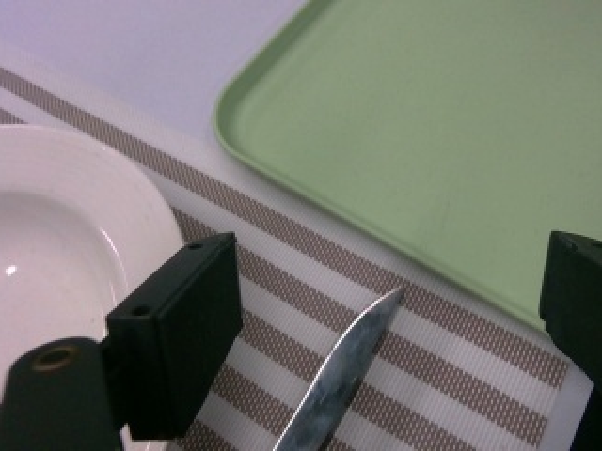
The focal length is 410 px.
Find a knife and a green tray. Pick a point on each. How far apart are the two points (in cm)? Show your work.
Knife: pixel (343, 369), depth ≈ 16.7 cm
Green tray: pixel (527, 141), depth ≈ 20.4 cm
Difference across the image ≈ 13.6 cm
Depth difference = 20.4 − 16.7 = 3.7 cm
Distance = √(difference across the image² + depth difference²) = √(13.6² + 3.7²) = 14.1 cm
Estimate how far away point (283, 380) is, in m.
0.170
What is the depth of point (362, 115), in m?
0.222
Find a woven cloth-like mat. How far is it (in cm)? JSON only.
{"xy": [431, 376], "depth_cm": 16.6}
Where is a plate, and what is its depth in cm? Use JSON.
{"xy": [27, 254], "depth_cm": 19.4}
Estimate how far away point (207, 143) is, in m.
0.229
